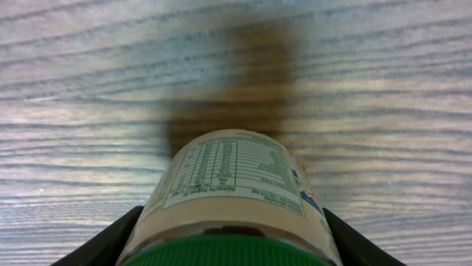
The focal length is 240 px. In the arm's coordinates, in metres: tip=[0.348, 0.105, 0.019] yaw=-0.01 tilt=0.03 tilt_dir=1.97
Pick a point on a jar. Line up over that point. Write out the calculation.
Jar: at (231, 177)
Going straight down, the gripper lands at: (234, 182)
Error right in the picture ≈ 0.000 m
Error up in the picture ≈ 0.028 m
Picture right, in the arm's axes = (cos(yaw), sin(yaw)) = (cos(-0.01), sin(-0.01)) = (1.000, -0.010)
Picture up, in the arm's axes = (-sin(yaw), cos(yaw)) = (0.010, 1.000)
Move = error right · picture right + error up · picture up = 0.000 · (1.000, -0.010) + 0.028 · (0.010, 1.000) = (0.000, 0.028) m
New position = tip + move = (0.348, 0.105) + (0.000, 0.028) = (0.348, 0.133) m
Length of the move = √(0.000² + 0.028²) = 0.028 m
Lined up already (within 0.02 m)? 0.028 ≥ 0.02, so no
